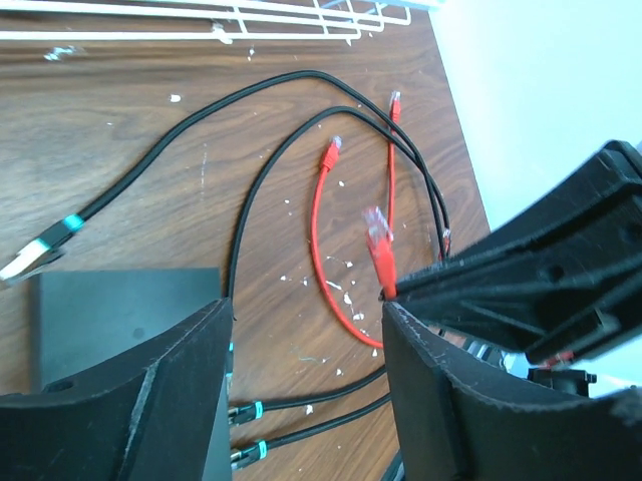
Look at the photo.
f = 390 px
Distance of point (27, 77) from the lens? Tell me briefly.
The depth is 213 mm.

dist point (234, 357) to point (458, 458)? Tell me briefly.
Best guess: 241 mm.

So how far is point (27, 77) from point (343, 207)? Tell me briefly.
Estimated: 268 mm.

